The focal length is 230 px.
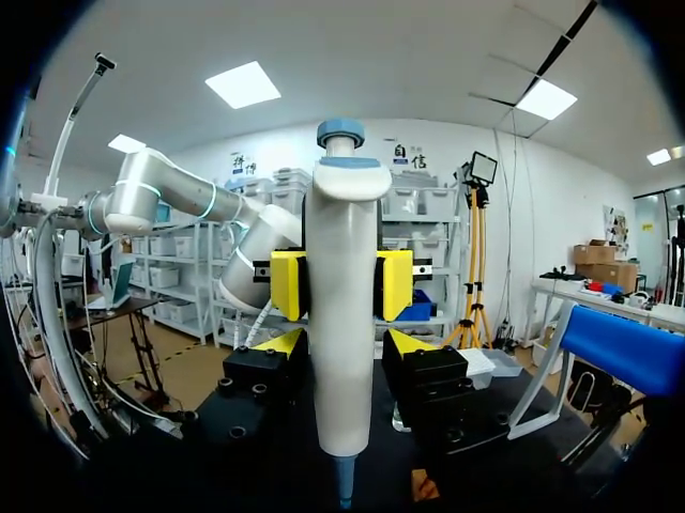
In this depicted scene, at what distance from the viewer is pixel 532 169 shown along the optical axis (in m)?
2.048

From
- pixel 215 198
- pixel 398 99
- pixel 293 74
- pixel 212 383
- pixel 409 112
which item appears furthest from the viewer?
pixel 409 112

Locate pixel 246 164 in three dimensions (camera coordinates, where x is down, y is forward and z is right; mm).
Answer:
(-1083, 2508, -1267)

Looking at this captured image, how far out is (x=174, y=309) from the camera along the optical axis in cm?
214.5

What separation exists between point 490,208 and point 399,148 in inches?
48.53

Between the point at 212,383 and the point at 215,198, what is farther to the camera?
the point at 212,383

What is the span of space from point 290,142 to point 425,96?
1625mm

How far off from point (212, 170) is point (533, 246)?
14.085 ft

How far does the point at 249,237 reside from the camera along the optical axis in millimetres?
324

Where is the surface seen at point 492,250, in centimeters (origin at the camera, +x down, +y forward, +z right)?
(1.0, 212.6, 161.2)

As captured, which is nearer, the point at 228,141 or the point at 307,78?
the point at 307,78

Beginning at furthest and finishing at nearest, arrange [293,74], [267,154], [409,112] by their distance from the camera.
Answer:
[267,154]
[409,112]
[293,74]

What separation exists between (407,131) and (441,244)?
144.9 cm

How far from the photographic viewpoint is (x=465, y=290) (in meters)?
1.660

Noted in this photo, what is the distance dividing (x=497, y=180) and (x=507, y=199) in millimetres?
258

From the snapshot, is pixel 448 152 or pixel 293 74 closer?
pixel 293 74

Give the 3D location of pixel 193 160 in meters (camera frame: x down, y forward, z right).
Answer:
(-1.351, 2.650, -2.335)

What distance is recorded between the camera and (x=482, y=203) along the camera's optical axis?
1686mm

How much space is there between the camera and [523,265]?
2.071 m

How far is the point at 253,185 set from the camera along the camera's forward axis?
76.16 inches

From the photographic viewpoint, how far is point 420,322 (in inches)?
65.36

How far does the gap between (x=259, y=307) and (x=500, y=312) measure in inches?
105.35

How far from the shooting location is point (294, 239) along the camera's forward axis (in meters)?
0.325
